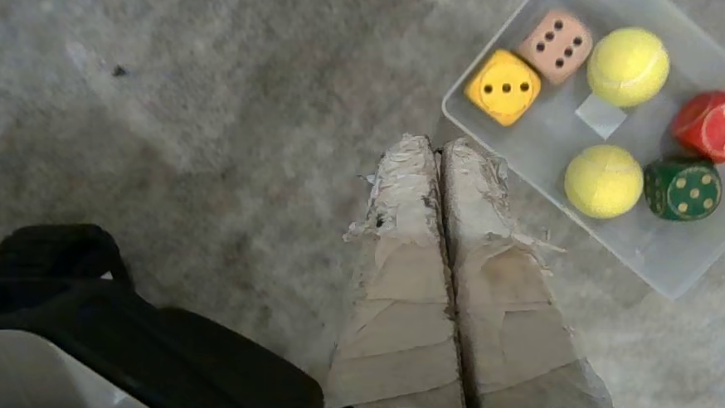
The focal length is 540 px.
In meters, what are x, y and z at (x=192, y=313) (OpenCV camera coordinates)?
(-0.172, 0.112, 0.555)

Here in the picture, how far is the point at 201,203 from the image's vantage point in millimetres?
533

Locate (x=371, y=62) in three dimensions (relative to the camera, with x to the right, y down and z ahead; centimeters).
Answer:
(0.8, -13.0, 48.9)

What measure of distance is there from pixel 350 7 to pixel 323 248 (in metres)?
0.228

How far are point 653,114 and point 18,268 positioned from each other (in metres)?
0.575

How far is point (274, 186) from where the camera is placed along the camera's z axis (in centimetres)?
52.2

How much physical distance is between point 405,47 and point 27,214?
0.412 metres

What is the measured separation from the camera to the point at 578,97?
18.64 inches

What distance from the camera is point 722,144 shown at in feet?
1.397

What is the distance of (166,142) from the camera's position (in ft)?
1.719

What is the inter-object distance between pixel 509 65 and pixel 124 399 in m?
0.356

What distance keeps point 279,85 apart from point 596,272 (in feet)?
1.152

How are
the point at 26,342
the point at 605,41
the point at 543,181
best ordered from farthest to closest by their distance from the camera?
1. the point at 543,181
2. the point at 605,41
3. the point at 26,342

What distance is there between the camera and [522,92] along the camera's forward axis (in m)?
0.430

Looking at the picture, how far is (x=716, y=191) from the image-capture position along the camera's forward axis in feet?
1.425

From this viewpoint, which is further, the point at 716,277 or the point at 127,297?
the point at 716,277

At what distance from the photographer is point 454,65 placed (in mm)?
482

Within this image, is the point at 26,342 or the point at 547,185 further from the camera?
the point at 547,185

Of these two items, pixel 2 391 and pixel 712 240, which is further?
pixel 712 240

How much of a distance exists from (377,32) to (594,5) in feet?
0.609

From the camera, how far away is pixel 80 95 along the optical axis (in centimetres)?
52.4

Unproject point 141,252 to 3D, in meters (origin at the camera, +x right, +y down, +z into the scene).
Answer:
(-0.222, 0.049, 0.550)

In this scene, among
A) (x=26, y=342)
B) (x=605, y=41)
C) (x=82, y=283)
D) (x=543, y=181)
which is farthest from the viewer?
(x=543, y=181)
